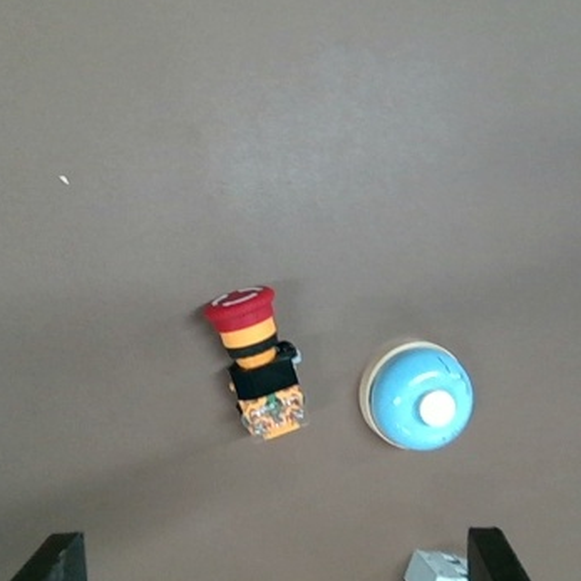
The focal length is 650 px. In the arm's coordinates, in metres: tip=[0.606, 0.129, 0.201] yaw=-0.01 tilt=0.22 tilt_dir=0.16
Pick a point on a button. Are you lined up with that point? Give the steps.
Button: pixel (257, 362)
Spot straight below the gripper: (217, 384)
Offset right in the picture ≈ 0.019 m
Offset up in the picture ≈ 0.016 m
Picture right, in the arm's axes = (cos(yaw), sin(yaw)) = (cos(-0.01), sin(-0.01)) = (1.000, -0.010)
Picture up, in the arm's axes = (-sin(yaw), cos(yaw)) = (0.010, 1.000)
Move = offset right × picture right + offset up × picture up = 0.019 × (1.000, -0.010) + 0.016 × (0.010, 1.000) = (0.019, 0.016) m
Goal = tip + move = (0.606, 0.129) + (0.019, 0.016) = (0.625, 0.145) m
Distance to move = √(0.019² + 0.016²) = 0.025 m
Lined up (within 0.02 m)? 0.025 ≥ 0.02, so no
